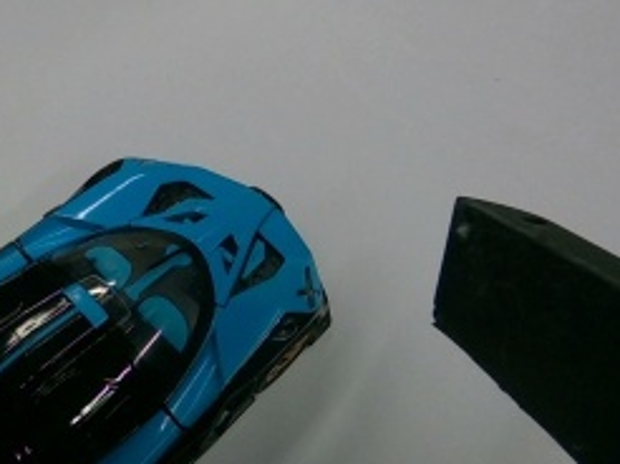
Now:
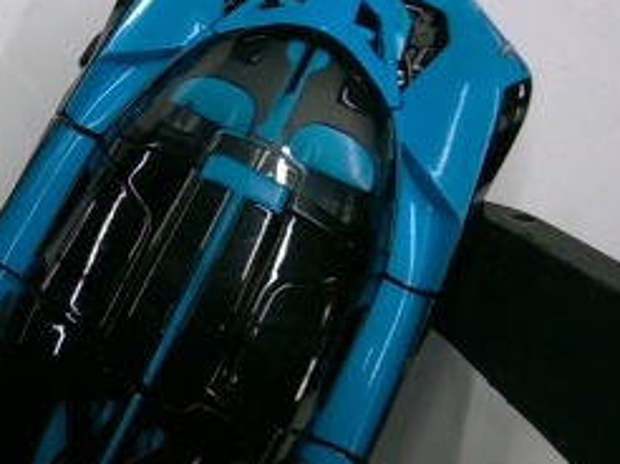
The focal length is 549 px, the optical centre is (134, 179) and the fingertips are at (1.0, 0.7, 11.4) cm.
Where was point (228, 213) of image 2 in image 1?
[64, 316]
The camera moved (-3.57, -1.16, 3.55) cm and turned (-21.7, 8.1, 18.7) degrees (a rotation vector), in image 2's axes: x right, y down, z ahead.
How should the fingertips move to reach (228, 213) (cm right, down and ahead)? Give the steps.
Match in image 1: (64, 316)
Lens distortion: small
With the camera's turn undone = (64, 316) rotated by (21.7, -8.1, -18.7) degrees = (1, 137)
Parallax in x = 1 − 228 = -227 px
Pixels from centre = 1 − 134 = -133 px
Depth = (focal length × move right − pixels from centre × move ahead) ÷ parallax = (549 × (-3.57) − (-133) × 3.55) ÷ (-227) = (-1959.93 − (-472.15)) ÷ (-227) = -1487.78 ÷ (-227) = 6.6 cm
Right of the camera = (x − centre x) × depth ÷ focal length = (228 − 134) × 6.6 ÷ 549 = 1.1 cm
Down from the camera = (y − centre y) × depth ÷ focal length = (213 − 179) × 6.6 ÷ 549 = 0.4 cm
Offset = (right, down, depth) − fingertips = (1.1, 0.4, 6.6) − (1.0, 0.7, 11.4) = (0.1, -0.3, -4.8) cm
Is that point where the fingertips would close? maybe
